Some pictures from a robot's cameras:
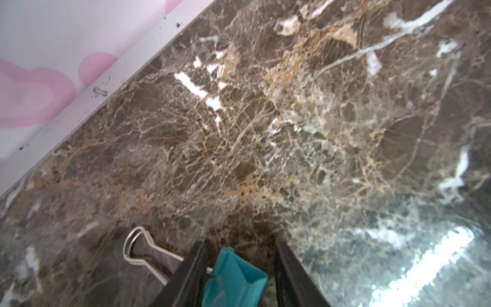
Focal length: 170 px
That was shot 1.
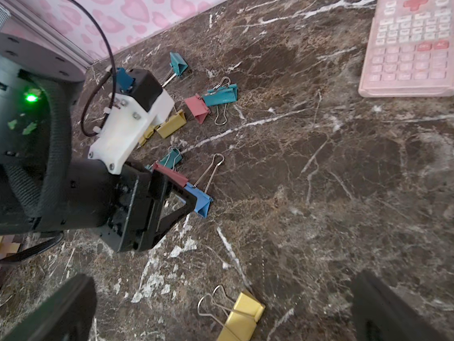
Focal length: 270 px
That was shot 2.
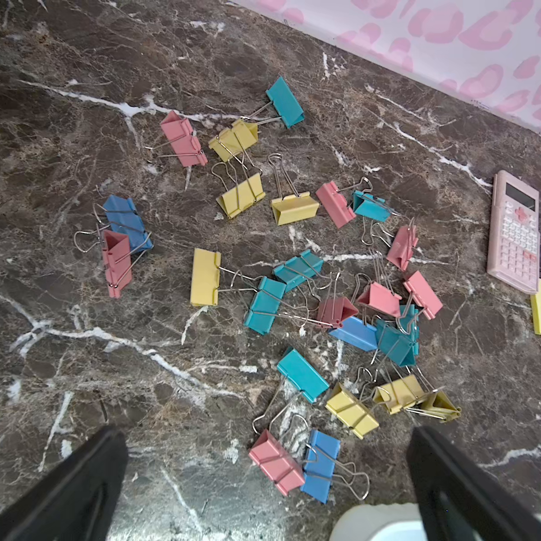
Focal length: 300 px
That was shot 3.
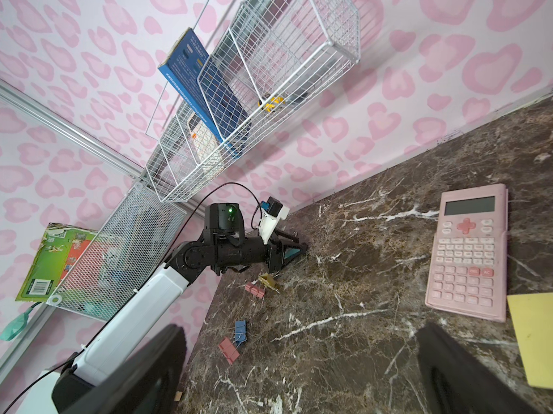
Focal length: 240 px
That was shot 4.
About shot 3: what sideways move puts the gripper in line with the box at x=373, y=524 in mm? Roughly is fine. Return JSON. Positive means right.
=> {"right_mm": 99}
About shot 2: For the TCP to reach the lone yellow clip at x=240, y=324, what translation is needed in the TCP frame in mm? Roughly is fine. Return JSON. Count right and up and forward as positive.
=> {"right_mm": 20, "up_mm": -180, "forward_mm": 94}
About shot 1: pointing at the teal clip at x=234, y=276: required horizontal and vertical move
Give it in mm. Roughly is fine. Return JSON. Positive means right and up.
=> {"right_mm": -3, "up_mm": -2}
